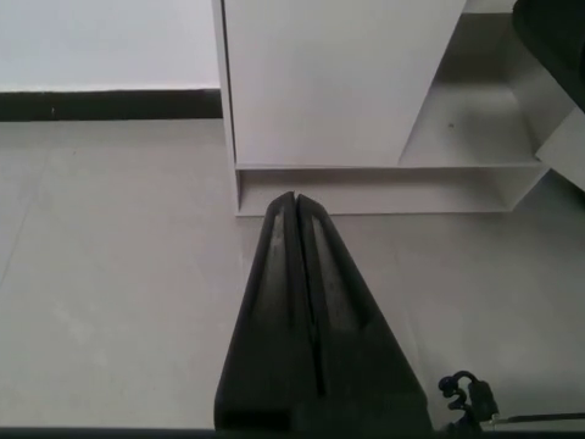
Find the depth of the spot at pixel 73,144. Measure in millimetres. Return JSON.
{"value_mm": 796}

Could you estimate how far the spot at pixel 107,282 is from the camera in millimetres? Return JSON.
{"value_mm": 646}

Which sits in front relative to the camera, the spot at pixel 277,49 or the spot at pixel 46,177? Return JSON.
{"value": "spot at pixel 277,49"}

